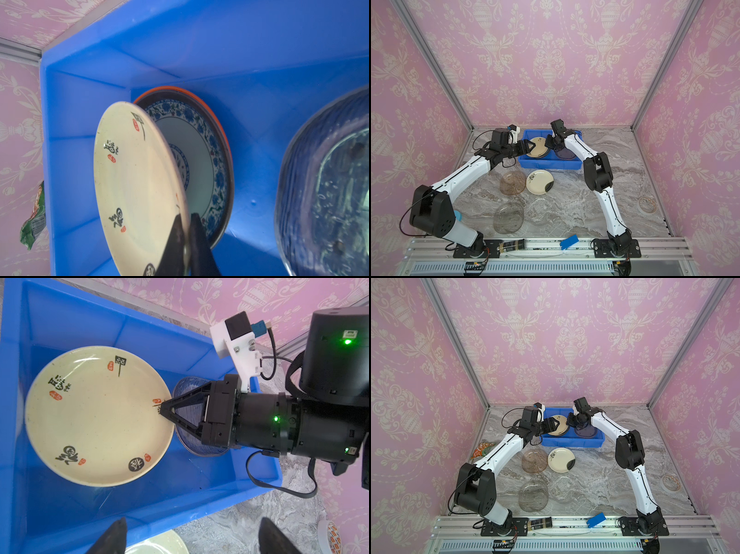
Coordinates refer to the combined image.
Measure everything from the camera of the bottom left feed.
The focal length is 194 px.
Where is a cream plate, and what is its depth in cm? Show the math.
Pixel: (97, 416)
Endpoints: (91, 346), (105, 487)
Size in pixels = √((105 − 91)² + (487 − 346)²) = 142 px
True size ≈ 15.2 cm
Depth = focal length × true size ÷ size in pixels = 194 × 15.2 ÷ 142 = 20.8 cm
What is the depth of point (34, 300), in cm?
19.5
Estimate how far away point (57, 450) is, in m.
0.195
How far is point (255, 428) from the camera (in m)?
0.186
